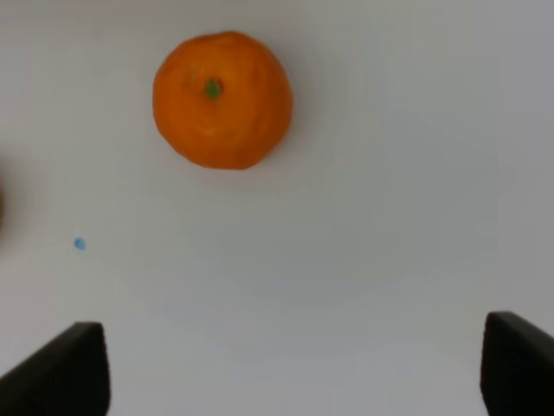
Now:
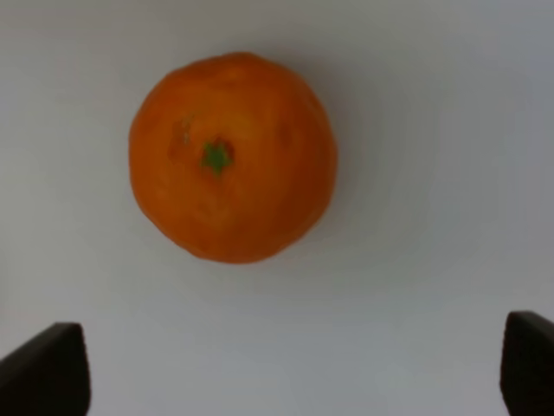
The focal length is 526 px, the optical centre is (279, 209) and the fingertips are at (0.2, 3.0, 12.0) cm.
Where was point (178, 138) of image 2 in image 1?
[188, 77]
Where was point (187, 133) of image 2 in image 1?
[194, 74]
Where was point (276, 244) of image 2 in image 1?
[252, 155]
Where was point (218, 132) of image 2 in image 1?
[214, 72]
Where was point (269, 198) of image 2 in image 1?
[245, 115]
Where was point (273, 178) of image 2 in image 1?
[248, 102]
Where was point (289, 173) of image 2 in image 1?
[258, 99]
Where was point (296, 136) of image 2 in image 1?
[261, 75]
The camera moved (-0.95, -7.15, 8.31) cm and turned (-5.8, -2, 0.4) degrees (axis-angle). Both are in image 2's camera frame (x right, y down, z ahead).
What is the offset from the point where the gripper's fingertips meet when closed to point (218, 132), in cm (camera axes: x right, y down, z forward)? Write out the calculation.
In image 1: (214, 72)
Lens distortion: small
With the camera's turn undone = (214, 72) rotated by (5.8, 2, -0.4) degrees = (230, 14)
Shift in y = 14 - 132 = -118 px
Pixels from centre = 14 - 209 = -195 px
Depth = (focal length * move down - pixels from centre * move ahead) / shift = (526 * (-7.15) - (-195) * 8.31) / (-118) = (-3760.9 - (-1620.45)) / (-118) = -2140.45 / (-118) = 18.1 cm
Right of the camera = (x - centre x) * depth / focal length = (218 - 279) * 18.1 / 526 = -2.1 cm
Down from the camera = (y - centre y) * depth / focal length = (132 - 209) * 18.1 / 526 = -2.6 cm
From the fingertips = (right, down, depth) - fingertips = (-2.1, -2.6, 18.1) - (0.2, 3.0, 12.0) = (-2.3, -5.6, 6.1) cm
Would the fingertips close on that exact spot? no
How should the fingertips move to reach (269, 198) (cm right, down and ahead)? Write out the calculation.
In image 1: (245, 115)
Lens distortion: small
With the camera's turn undone = (245, 115) rotated by (5.8, 2, -0.4) degrees = (262, 59)
Shift in y = 59 - 198 = -139 px
Pixels from centre = 59 - 209 = -150 px
Depth = (focal length * move down - pixels from centre * move ahead) / shift = (526 * (-7.15) - (-150) * 8.31) / (-139) = (-3760.9 - (-1246.5)) / (-139) = -2514.4 / (-139) = 18.1 cm
Right of the camera = (x - centre x) * depth / focal length = (269 - 279) * 18.1 / 526 = -0.3 cm
Down from the camera = (y - centre y) * depth / focal length = (198 - 209) * 18.1 / 526 = -0.4 cm
From the fingertips = (right, down, depth) - fingertips = (-0.3, -0.4, 18.1) - (0.2, 3.0, 12.0) = (-0.5, -3.4, 6.1) cm
Would the fingertips close on that exact spot? no
